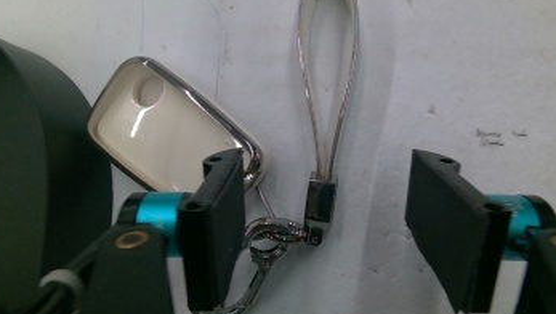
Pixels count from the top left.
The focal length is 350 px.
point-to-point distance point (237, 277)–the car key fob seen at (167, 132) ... 0.059 metres
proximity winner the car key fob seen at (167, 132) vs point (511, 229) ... point (511, 229)
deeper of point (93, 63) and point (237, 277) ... point (93, 63)
